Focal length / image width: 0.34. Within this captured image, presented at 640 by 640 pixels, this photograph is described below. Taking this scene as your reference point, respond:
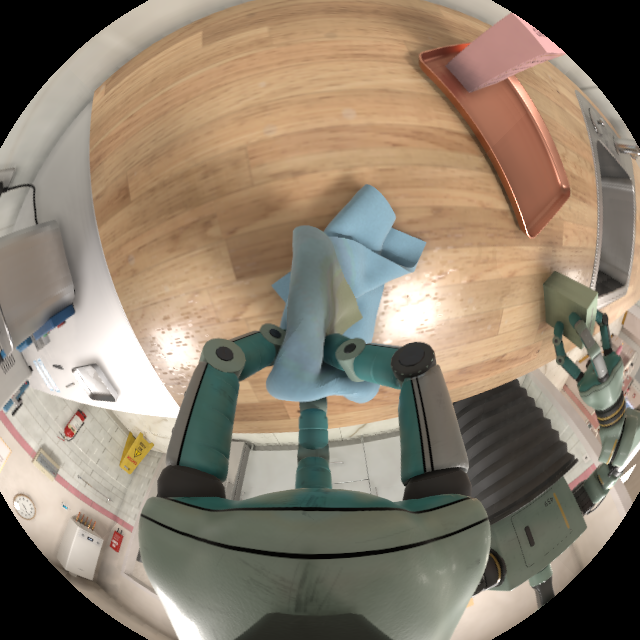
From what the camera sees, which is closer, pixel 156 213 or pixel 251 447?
pixel 156 213

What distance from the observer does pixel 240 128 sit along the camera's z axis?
0.14 metres

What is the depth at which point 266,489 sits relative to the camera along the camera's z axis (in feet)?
4.55

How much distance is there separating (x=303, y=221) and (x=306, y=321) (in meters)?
0.12

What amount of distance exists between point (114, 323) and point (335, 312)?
34.4cm

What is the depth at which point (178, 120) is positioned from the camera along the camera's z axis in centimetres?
12.0

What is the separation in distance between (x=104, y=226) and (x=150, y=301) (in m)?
0.13

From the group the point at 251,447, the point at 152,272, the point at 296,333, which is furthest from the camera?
the point at 251,447

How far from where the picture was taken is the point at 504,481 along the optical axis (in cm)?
24.9

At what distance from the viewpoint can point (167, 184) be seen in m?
0.15

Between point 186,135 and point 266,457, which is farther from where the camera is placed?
point 266,457

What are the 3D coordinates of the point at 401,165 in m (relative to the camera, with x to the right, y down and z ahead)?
(0.073, -0.139, 0.153)

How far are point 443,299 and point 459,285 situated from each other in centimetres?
2.5

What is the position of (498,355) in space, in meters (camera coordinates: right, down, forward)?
(0.273, 0.054, 0.254)

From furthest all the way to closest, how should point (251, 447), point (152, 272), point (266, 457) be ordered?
point (251, 447) > point (266, 457) > point (152, 272)

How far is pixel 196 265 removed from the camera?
0.19 metres

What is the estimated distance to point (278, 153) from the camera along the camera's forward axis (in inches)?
5.88

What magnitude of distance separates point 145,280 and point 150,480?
135.85 inches

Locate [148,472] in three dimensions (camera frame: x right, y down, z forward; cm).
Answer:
(-242.8, 215.9, 186.8)

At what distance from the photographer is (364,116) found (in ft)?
0.43

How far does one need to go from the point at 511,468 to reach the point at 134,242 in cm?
75.4

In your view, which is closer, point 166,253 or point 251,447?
point 166,253

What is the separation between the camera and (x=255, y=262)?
19.5 centimetres
